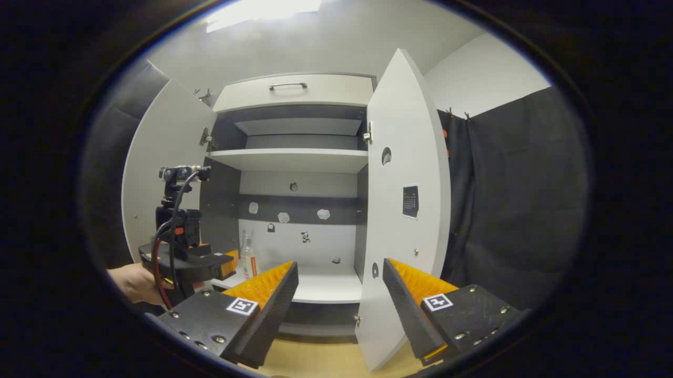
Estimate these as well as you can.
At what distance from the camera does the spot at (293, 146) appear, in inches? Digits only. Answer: 27
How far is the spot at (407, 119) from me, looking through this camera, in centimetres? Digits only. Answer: 21
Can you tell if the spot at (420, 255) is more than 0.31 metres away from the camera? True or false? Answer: false
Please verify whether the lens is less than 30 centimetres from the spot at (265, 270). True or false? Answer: false
